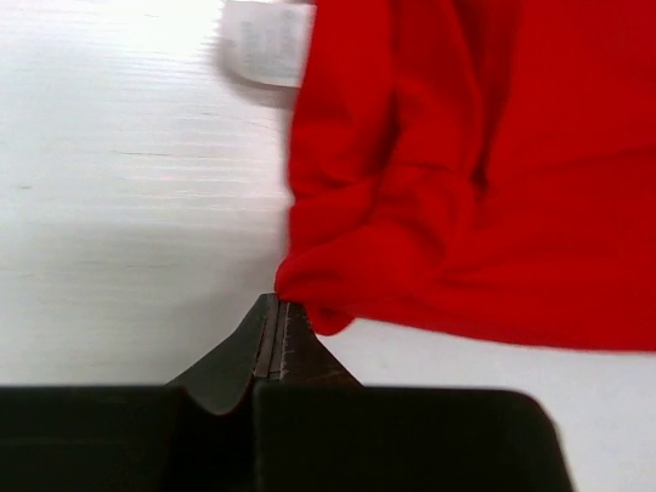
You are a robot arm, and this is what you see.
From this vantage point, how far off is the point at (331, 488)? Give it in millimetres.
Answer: 30 millimetres.
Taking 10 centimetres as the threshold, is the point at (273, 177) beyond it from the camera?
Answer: Yep.
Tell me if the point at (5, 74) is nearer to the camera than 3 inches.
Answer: Nope.
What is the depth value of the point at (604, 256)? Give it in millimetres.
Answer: 212 millimetres.
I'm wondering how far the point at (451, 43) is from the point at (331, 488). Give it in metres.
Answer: 0.173 metres.
